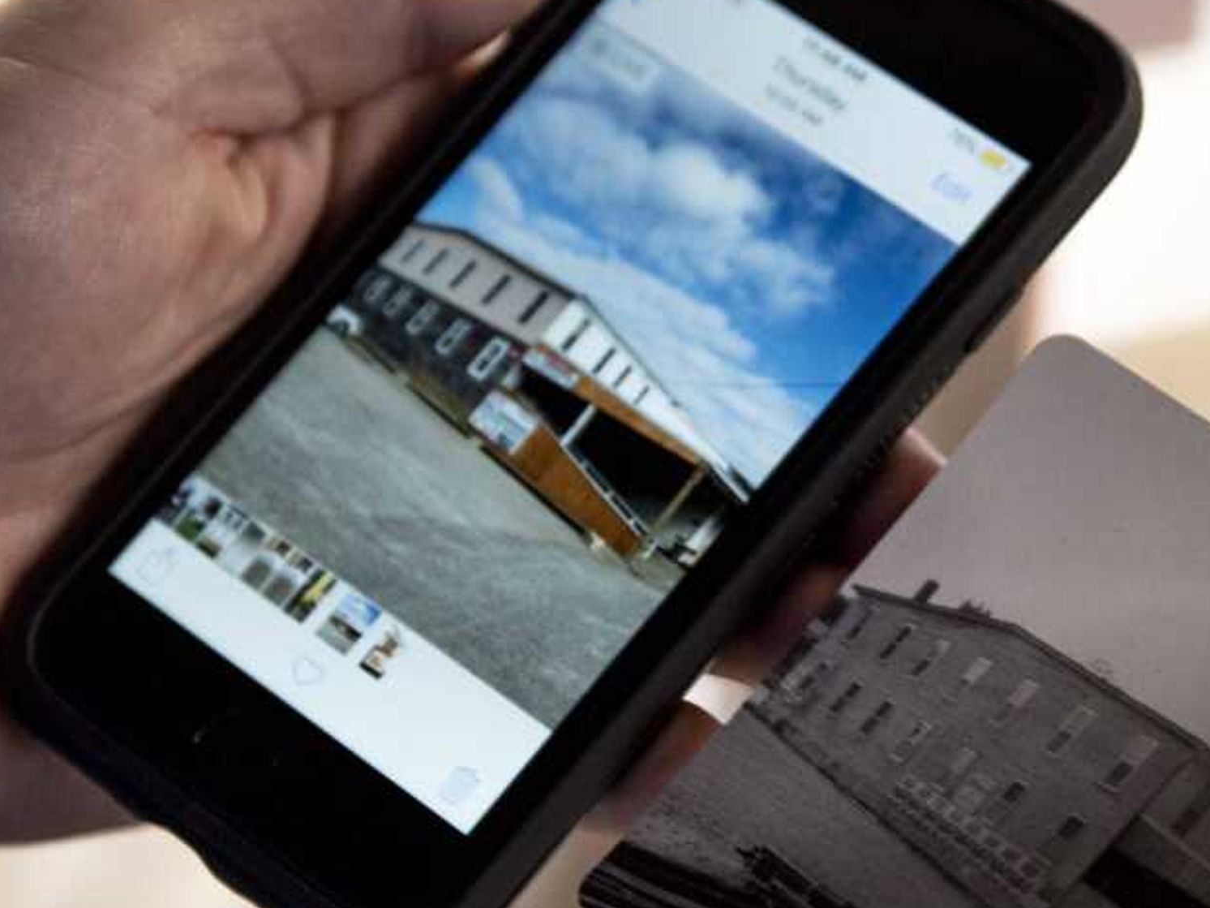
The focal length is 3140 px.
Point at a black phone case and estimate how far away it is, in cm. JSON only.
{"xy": [706, 618], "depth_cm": 40.3}
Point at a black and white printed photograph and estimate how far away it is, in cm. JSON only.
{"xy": [1102, 821], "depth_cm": 36.2}
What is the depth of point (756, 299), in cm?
41.2
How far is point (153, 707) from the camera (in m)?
0.43
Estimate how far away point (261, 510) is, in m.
0.43
